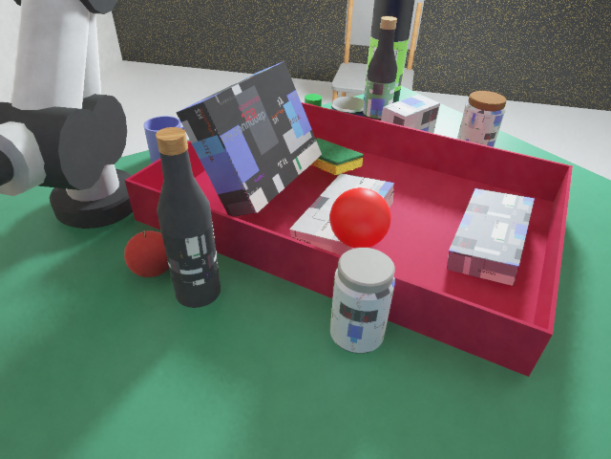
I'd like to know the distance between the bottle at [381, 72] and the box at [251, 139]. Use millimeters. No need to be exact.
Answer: 389 mm
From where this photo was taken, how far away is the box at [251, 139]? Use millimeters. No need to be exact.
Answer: 647 mm
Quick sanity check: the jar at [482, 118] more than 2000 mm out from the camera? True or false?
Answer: false
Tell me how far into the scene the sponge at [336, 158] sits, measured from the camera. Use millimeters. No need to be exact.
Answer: 779 mm
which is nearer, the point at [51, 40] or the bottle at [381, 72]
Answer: the point at [51, 40]
